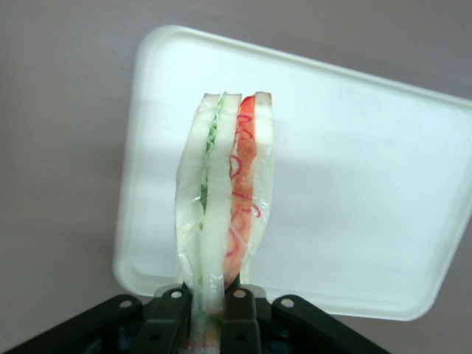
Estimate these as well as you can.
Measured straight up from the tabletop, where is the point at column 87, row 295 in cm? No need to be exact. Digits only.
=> 0
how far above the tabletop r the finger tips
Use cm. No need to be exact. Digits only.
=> 14
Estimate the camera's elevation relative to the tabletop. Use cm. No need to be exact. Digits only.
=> 28
